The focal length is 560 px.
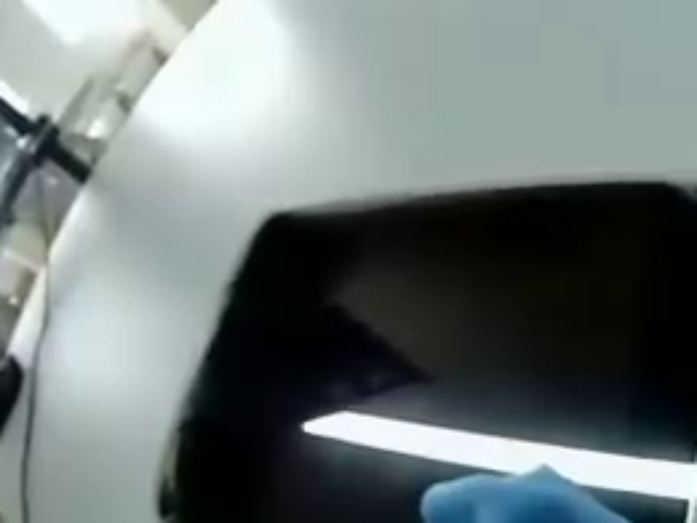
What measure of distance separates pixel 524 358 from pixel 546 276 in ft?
0.095

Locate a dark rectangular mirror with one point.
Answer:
[460,364]

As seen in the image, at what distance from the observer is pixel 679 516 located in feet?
0.350

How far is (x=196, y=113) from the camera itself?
20.76 inches

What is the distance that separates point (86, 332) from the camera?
0.430 meters

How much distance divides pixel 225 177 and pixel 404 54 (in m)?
0.142

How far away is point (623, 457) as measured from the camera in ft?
0.407

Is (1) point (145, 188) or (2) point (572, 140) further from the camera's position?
(1) point (145, 188)

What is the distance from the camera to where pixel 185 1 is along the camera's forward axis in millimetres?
4413

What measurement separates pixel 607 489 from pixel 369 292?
0.120 m

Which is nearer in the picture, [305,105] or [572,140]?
[572,140]

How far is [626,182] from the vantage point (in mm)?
172

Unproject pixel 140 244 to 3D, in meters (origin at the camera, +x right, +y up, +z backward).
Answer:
(-0.170, 0.020, -0.433)

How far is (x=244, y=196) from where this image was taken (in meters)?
0.347

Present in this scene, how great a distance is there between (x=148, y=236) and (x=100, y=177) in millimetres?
318

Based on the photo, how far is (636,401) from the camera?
130 millimetres

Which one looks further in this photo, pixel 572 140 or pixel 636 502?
pixel 572 140

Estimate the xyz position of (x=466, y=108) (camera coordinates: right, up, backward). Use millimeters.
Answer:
(51, 73, -257)
